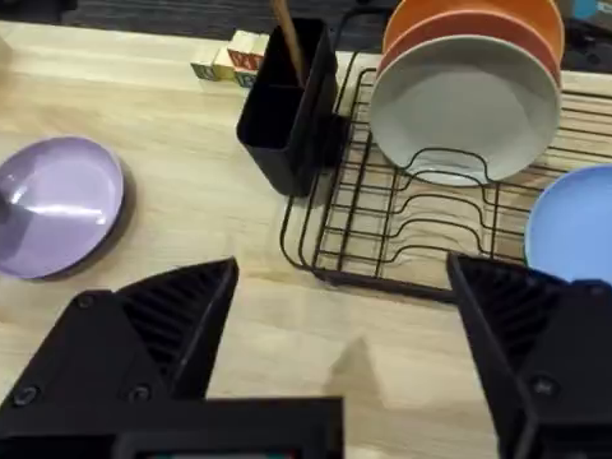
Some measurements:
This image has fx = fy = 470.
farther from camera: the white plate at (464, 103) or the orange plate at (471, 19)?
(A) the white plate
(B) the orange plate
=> A
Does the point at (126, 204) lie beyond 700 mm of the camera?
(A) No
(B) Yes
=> A
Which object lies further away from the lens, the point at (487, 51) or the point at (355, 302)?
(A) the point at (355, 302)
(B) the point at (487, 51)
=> A
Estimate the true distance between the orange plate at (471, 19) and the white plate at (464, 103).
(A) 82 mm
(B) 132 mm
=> A
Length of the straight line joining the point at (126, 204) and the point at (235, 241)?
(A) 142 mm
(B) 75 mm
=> A
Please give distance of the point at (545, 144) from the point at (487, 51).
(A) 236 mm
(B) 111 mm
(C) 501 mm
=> B
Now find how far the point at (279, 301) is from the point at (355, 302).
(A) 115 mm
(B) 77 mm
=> B
